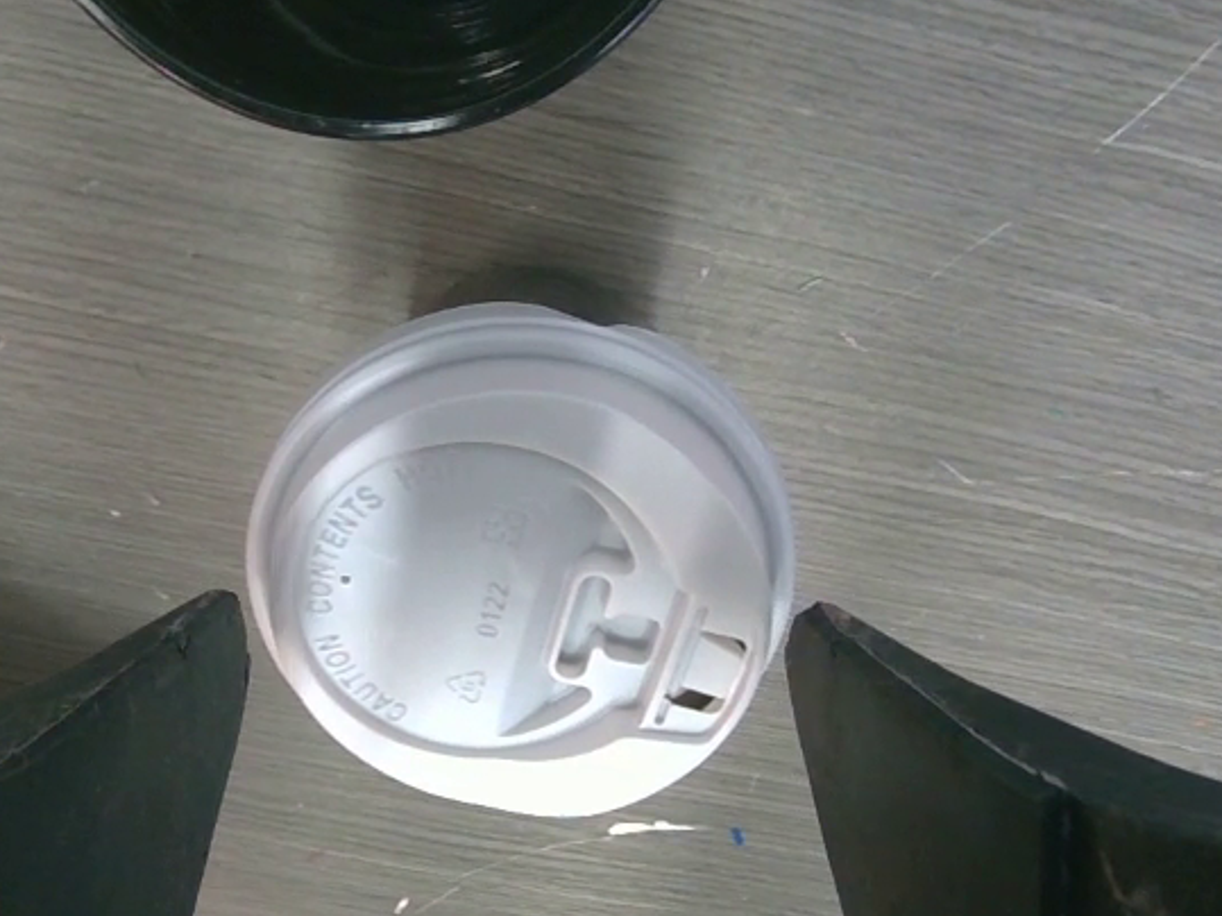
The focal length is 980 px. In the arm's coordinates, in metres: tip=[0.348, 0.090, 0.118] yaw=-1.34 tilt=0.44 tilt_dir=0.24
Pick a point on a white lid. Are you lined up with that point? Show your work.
White lid: pixel (522, 533)
Spot straight below the gripper: (514, 613)
Offset right in the image ≈ 0.002 m
Offset up in the image ≈ 0.013 m
Image right, in the arm's axes = (cos(yaw), sin(yaw)) = (cos(-1.34), sin(-1.34)) = (0.229, -0.973)
Image up, in the arm's axes = (-sin(yaw), cos(yaw)) = (0.973, 0.229)
Move = offset right · image right + offset up · image up = 0.002 · (0.229, -0.973) + 0.013 · (0.973, 0.229) = (0.013, 0.001) m
Target = tip + move = (0.348, 0.090) + (0.013, 0.001) = (0.361, 0.091) m
Length of the move = √(0.013² + 0.001²) = 0.013 m
Lined up (within 0.02 m)? 0.013 < 0.02, so yes
